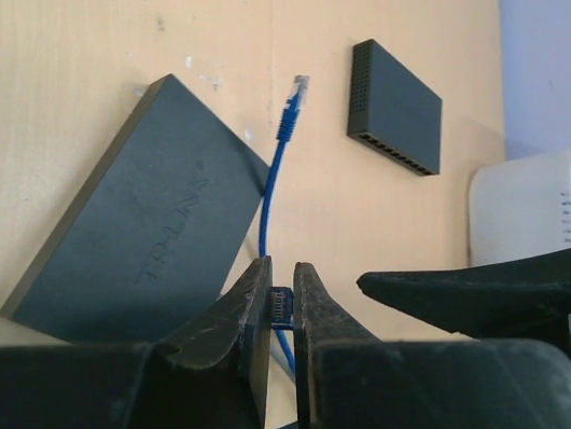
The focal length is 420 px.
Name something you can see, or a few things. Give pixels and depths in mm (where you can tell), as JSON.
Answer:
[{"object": "blue plug", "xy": [281, 309]}, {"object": "dark grey TP-Link switch", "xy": [136, 226], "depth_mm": 231}]

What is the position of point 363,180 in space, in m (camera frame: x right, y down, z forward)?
(0.080, -0.035, 0.430)

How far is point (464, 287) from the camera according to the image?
172 millimetres

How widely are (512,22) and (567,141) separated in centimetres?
26.0

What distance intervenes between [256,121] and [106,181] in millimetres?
142

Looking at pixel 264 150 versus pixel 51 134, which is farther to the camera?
pixel 264 150

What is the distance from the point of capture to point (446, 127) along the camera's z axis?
58.1 cm

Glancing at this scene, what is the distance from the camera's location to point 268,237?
0.334 meters

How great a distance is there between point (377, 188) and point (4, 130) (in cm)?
33.4

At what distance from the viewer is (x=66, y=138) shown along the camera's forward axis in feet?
0.763

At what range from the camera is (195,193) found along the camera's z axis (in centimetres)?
25.9

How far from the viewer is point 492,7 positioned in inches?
29.79

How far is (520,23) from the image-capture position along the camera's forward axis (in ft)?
2.560

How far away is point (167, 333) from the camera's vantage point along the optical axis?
0.787ft

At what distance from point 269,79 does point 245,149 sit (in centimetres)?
8.5

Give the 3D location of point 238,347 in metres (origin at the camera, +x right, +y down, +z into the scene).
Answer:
(-0.008, 0.024, 0.076)

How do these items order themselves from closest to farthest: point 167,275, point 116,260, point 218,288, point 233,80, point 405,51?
point 116,260
point 167,275
point 218,288
point 233,80
point 405,51

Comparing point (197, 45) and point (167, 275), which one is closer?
point (167, 275)
